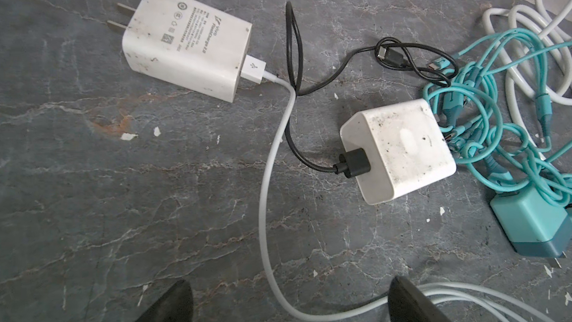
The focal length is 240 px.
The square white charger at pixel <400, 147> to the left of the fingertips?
no
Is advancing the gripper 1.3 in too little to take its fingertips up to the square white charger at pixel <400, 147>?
yes
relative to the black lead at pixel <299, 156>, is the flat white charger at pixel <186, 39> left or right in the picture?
left
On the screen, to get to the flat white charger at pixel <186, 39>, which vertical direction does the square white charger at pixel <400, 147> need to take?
up
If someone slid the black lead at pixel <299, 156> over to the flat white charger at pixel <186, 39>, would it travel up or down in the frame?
up
